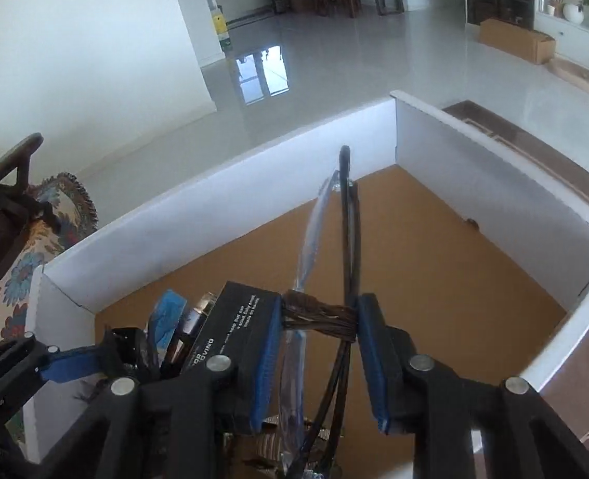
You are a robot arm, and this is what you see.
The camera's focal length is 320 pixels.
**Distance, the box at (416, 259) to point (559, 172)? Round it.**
28 centimetres

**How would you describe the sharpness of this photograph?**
Slightly soft

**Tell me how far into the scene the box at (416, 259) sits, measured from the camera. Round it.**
30 centimetres

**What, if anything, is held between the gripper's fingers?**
A bundled dark cable

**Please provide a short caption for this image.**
Gripper lifting a bundled cable

